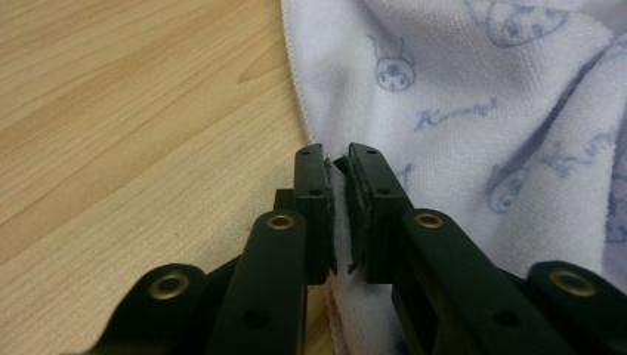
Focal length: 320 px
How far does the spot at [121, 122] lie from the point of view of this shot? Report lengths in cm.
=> I'd estimate 12.1 cm.
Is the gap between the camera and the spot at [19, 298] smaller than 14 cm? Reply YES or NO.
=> YES
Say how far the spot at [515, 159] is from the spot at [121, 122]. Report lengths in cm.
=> Straight line: 14.1 cm.
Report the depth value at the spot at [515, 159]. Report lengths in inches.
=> Roughly 4.2 in from the viewpoint.
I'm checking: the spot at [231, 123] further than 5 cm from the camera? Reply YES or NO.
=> YES
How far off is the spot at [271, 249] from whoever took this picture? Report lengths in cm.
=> It's 6.5 cm away.
